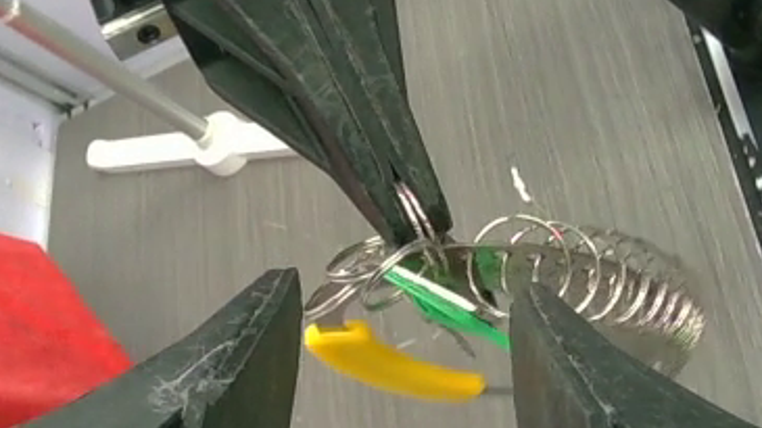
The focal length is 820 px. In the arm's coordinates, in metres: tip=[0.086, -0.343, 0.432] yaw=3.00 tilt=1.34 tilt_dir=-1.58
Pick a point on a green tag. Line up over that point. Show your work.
Green tag: pixel (443, 307)
Spot straight below the gripper: (449, 313)
Offset right in the image: about -0.001 m
Offset up in the image: about 0.001 m
Image right, in the arm's axes = (cos(yaw), sin(yaw)) = (cos(3.00), sin(3.00)) = (-0.990, 0.141)
Image up, in the arm's axes = (-sin(yaw), cos(yaw)) = (-0.141, -0.990)
Move = offset right * image right + offset up * image up = -0.001 * (-0.990, 0.141) + 0.001 * (-0.141, -0.990) = (0.001, -0.001) m
New position = tip + move = (0.086, -0.343) + (0.001, -0.001) = (0.087, -0.344) m
Length of the move = sqrt(0.001^2 + (-0.001)^2) = 0.001 m
Lined up before the move (within 0.02 m)? 0.001 < 0.02, so yes
